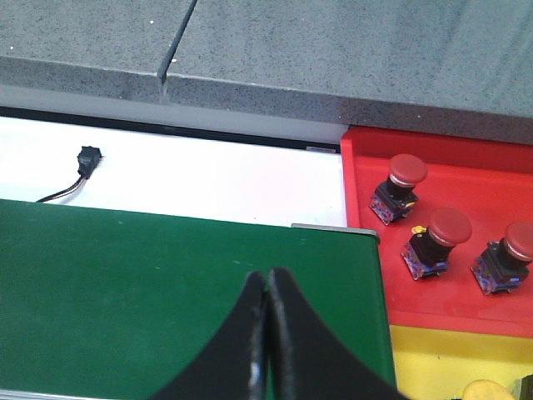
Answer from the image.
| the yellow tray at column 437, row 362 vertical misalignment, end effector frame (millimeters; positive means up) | -194 |
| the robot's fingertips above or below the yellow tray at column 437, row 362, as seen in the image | above |
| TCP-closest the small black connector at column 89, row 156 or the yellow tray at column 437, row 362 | yellow tray |
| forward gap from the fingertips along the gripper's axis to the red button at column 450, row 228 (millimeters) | 225 |
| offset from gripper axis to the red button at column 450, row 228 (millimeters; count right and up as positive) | 162, -86 |
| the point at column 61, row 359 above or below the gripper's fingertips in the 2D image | below |
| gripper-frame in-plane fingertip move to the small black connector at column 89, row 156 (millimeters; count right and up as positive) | -204, -58 |
